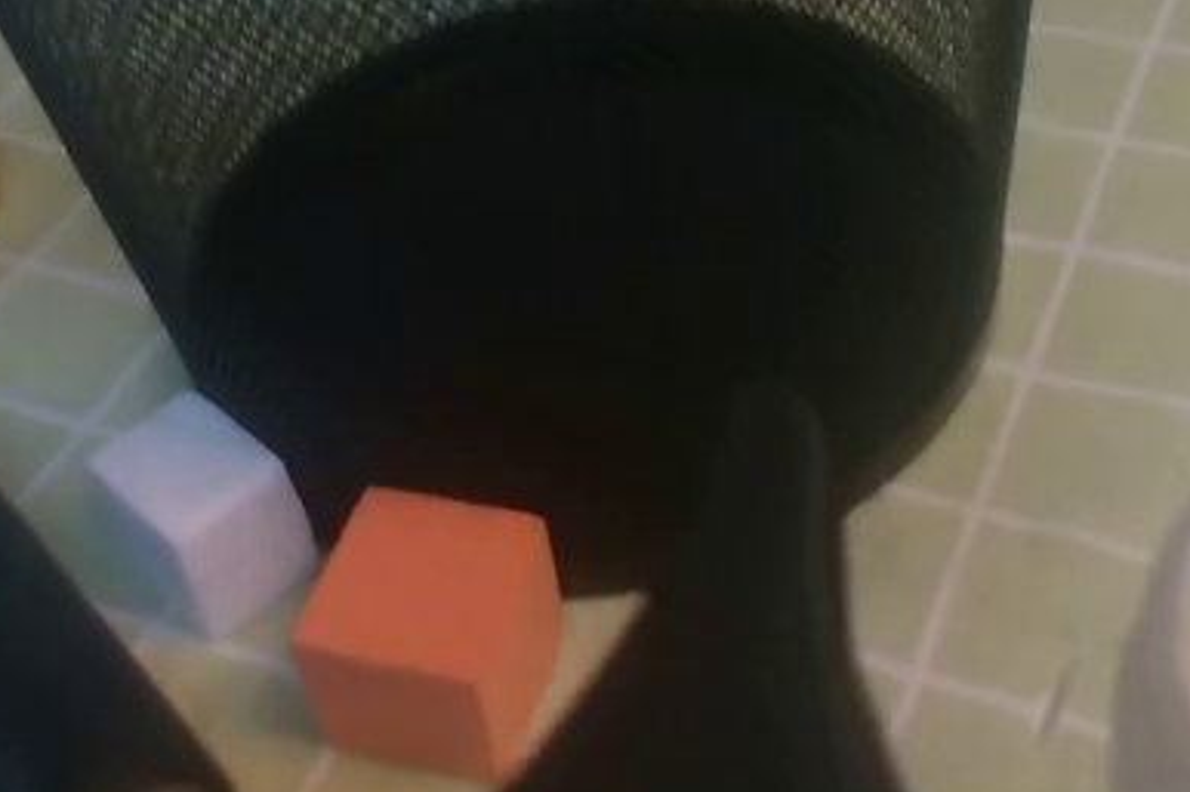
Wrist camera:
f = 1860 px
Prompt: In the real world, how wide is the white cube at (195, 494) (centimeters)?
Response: 3.5 cm

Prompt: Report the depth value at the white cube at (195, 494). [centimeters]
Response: 36.2 cm

